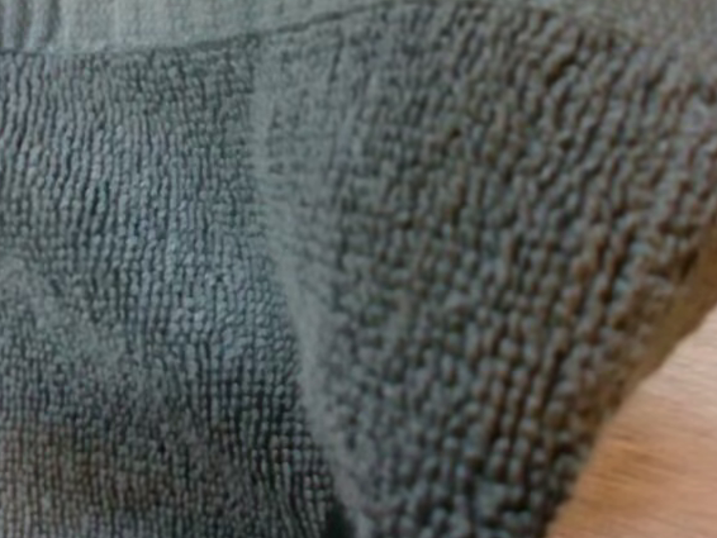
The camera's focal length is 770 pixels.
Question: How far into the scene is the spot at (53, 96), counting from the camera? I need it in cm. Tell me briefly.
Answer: 17.7 cm.

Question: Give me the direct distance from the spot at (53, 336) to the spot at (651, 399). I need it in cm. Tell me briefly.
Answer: About 12.8 cm, straight-line.

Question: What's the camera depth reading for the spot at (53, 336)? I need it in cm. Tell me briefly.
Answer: The depth is 16.8 cm.

